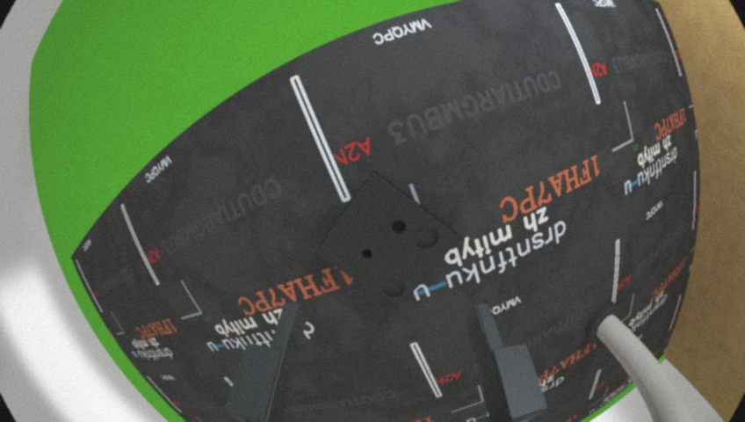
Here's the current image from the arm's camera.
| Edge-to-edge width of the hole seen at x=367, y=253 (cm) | 1 |
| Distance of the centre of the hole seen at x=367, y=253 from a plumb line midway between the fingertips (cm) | 3 |
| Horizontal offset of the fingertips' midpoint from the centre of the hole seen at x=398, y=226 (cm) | 2 |
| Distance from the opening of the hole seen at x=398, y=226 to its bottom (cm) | 2 |
